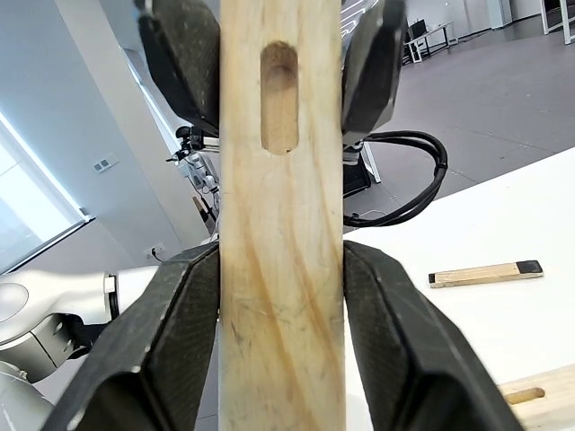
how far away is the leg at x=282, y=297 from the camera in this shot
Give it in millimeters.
84 mm
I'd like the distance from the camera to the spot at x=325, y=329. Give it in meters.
0.083 m
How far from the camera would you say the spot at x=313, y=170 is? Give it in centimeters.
8.4 cm
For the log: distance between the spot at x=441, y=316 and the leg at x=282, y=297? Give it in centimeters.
4.3 cm
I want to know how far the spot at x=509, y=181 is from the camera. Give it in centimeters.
54.7 cm
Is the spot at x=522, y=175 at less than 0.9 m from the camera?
yes
